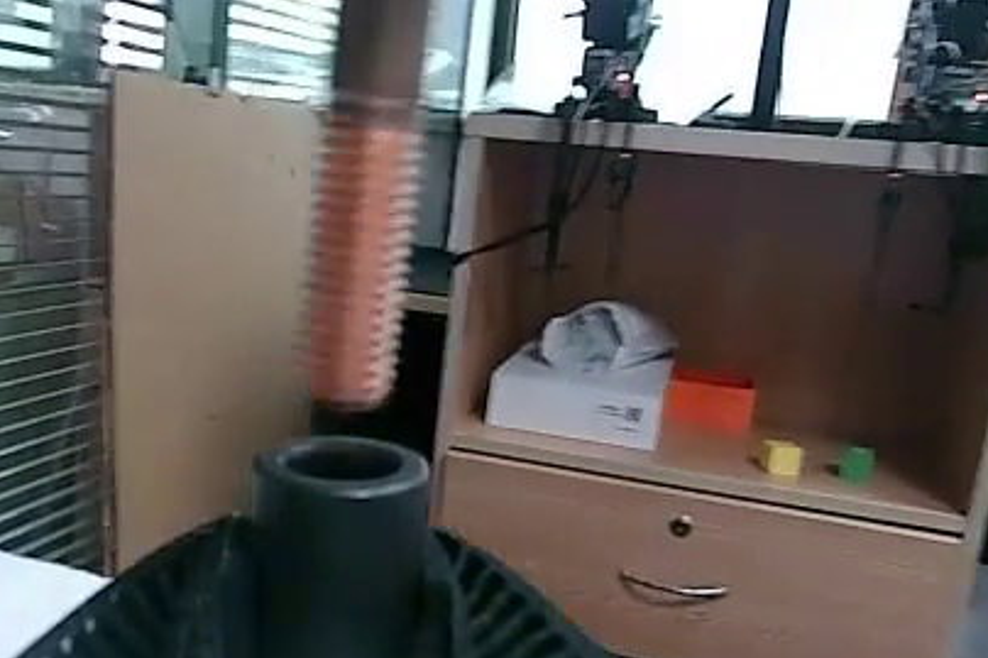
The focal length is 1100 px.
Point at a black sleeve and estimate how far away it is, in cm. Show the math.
Pixel: (338, 622)
Endpoints: (261, 617), (418, 622)
Apparent size = sqrt((418 - 261)^2 + (622 - 617)^2) = 157 px
Physical size ≈ 1.9 cm
Distance = focal length * physical size / apparent size = 1100 * 1.9 / 157 = 13.3 cm
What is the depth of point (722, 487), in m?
1.421
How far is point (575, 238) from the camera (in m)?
1.757
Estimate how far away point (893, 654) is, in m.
1.399
